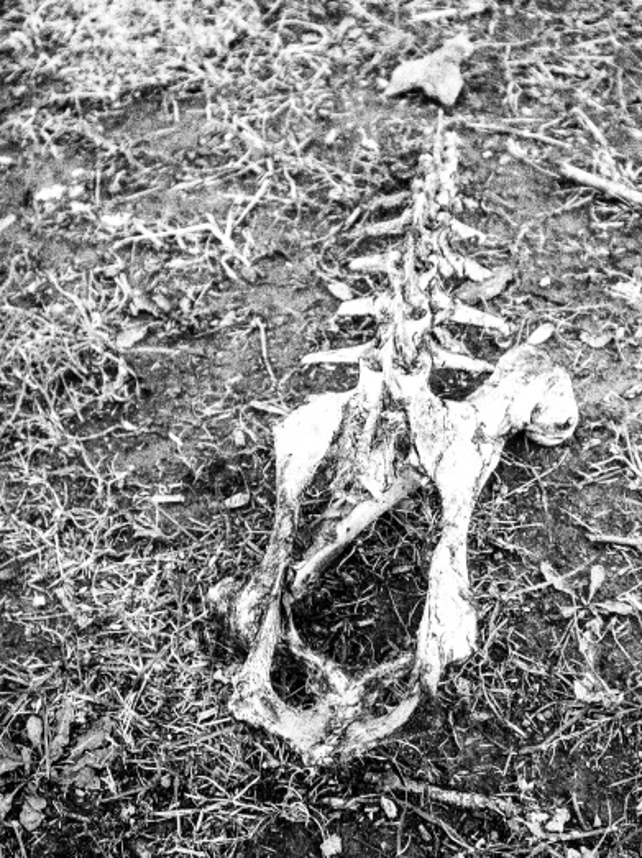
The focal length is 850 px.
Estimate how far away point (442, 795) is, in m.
2.369
